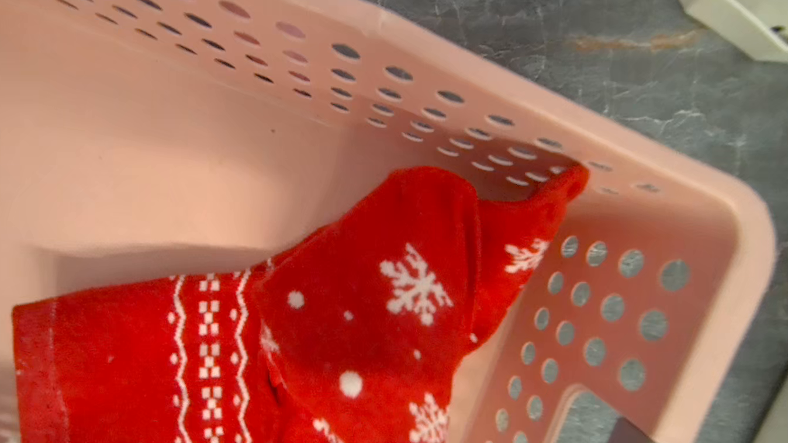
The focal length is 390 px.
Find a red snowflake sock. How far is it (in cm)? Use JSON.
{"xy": [324, 340], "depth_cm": 12.8}
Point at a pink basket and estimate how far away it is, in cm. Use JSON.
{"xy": [724, 292], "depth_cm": 10.0}
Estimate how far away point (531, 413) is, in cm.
15.5
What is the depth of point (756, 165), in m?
0.179
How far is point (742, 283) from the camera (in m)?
0.100
